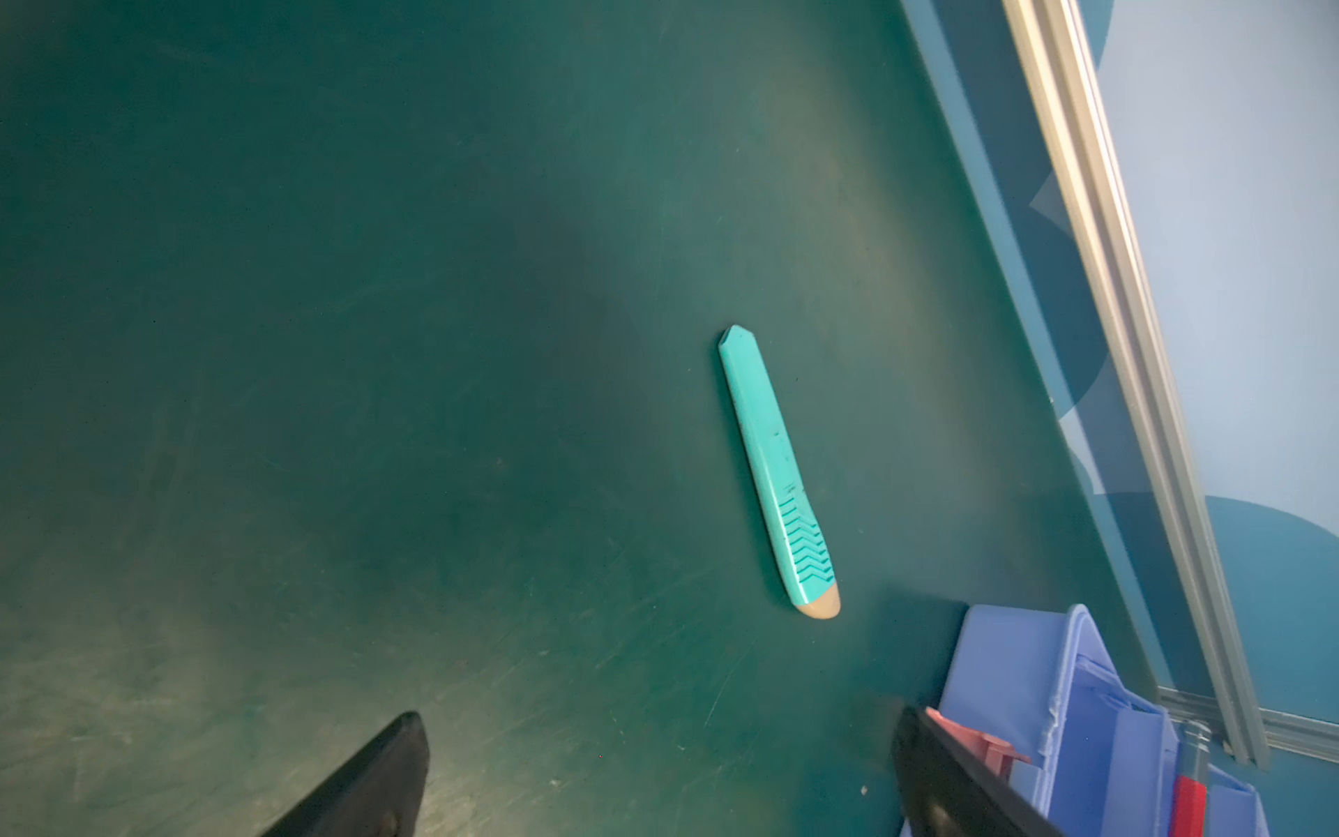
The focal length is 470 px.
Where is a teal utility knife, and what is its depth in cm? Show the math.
Position in the image: (788, 513)
Edge pixels: (729, 328), (821, 618)
Apparent size = sqrt((821 - 729)**2 + (618 - 328)**2) = 304 px
Actual size ~ 15.1 cm
Depth = focal length * actual size / apparent size = 470 * 15.1 / 304 = 23.3 cm
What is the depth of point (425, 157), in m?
0.166
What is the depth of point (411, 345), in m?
0.160
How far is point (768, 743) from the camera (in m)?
0.242
